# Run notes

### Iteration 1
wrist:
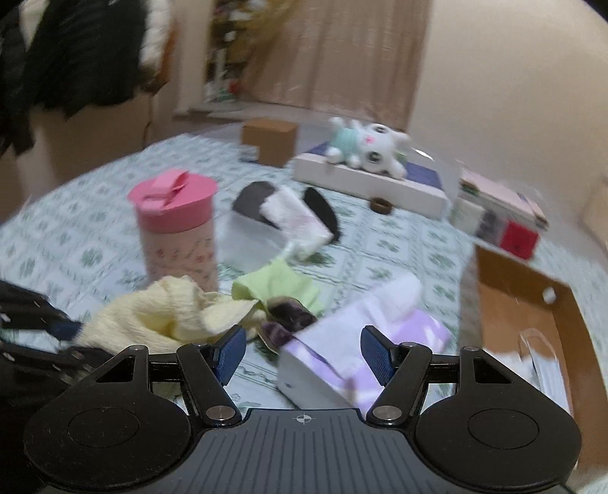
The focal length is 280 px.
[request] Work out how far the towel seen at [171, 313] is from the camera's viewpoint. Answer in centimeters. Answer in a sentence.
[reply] The towel seen at [171, 313] lies at roughly 18.9 cm from the camera.
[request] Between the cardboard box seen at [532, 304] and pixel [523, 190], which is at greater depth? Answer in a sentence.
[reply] Comparing the cardboard box seen at [532, 304] with pixel [523, 190], the object at greater depth is pixel [523, 190].
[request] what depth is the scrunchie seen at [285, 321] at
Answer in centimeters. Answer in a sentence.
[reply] The camera is separated from the scrunchie seen at [285, 321] by 25.0 cm.

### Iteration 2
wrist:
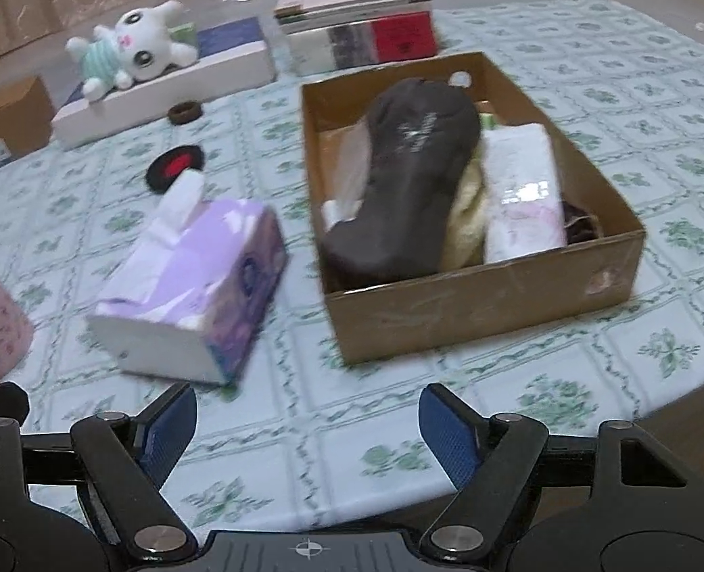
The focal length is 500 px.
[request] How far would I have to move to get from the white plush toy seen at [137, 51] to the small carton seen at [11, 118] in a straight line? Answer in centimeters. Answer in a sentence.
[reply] The 3D distance between the white plush toy seen at [137, 51] and the small carton seen at [11, 118] comes to 26.5 cm.
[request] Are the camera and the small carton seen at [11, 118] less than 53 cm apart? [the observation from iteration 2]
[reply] no
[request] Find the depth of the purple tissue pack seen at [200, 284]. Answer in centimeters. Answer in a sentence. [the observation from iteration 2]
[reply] The purple tissue pack seen at [200, 284] is at a depth of 31.0 cm.

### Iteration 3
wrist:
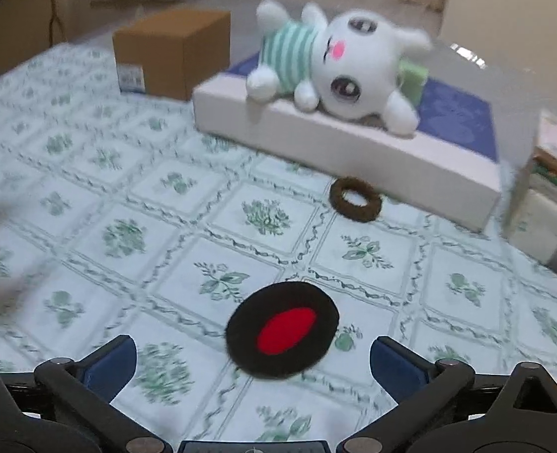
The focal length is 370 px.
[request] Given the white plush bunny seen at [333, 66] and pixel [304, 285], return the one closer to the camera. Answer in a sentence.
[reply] Checking the white plush bunny seen at [333, 66] against pixel [304, 285], the one with less depth is pixel [304, 285].
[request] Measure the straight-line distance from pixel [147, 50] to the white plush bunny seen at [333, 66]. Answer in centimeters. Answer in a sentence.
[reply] Pixel [147, 50] and the white plush bunny seen at [333, 66] are 27.5 cm apart.
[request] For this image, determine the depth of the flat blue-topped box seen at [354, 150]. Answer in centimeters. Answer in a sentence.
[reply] The distance between the lens and the flat blue-topped box seen at [354, 150] is 36.8 cm.
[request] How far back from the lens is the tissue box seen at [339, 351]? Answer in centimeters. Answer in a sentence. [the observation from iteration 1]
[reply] The estimated depth of the tissue box seen at [339, 351] from the camera is 19.5 cm.
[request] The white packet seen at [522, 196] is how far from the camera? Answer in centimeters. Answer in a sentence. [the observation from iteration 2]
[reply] The distance between the lens and the white packet seen at [522, 196] is 33.0 cm.
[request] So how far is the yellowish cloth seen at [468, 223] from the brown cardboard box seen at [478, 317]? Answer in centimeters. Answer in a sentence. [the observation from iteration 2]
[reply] The brown cardboard box seen at [478, 317] lies at a distance from the yellowish cloth seen at [468, 223] of about 6.5 cm.
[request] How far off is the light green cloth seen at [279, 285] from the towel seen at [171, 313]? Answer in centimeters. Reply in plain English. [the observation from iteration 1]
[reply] Straight-line distance, the towel seen at [171, 313] to the light green cloth seen at [279, 285]: 14.3 cm.
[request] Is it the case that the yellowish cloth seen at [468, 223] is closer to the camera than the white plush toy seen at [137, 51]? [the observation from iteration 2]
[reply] yes
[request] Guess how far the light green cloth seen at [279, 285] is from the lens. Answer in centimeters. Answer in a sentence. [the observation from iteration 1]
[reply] From where the picture was taken, the light green cloth seen at [279, 285] is about 31.3 cm away.
